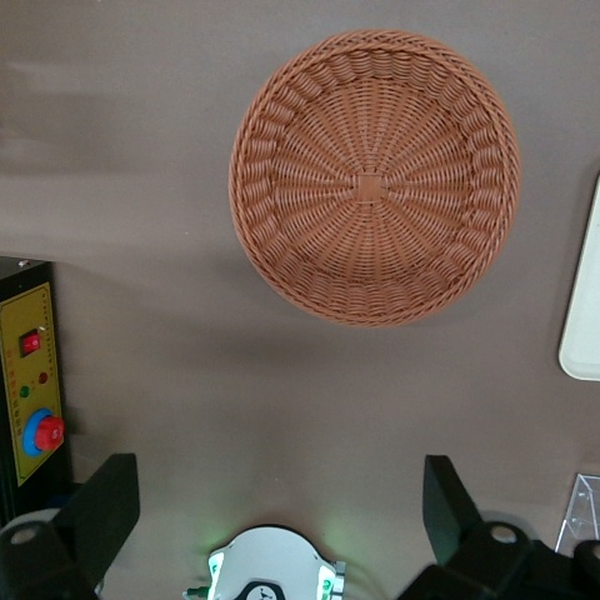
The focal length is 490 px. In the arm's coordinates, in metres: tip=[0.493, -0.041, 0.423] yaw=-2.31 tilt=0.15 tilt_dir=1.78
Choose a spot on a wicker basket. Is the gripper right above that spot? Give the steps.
Wicker basket: at (374, 184)
Where the gripper would land: (338, 251)
Gap right in the image ≈ 0.039 m
Gap up in the image ≈ 0.075 m
Image right, in the arm's axes = (cos(yaw), sin(yaw)) = (cos(-2.31), sin(-2.31)) = (-0.674, -0.739)
Image up, in the arm's axes = (-sin(yaw), cos(yaw)) = (0.739, -0.674)
Move = gap right * image right + gap up * image up = 0.039 * (-0.674, -0.739) + 0.075 * (0.739, -0.674) = (0.029, -0.079) m
New position = tip + move = (0.493, -0.041) + (0.029, -0.079) = (0.522, -0.120) m
Length of the move = sqrt(0.029^2 + (-0.079)^2) = 0.084 m
Lined up (within 0.02 m)? 0.084 >= 0.02, so no
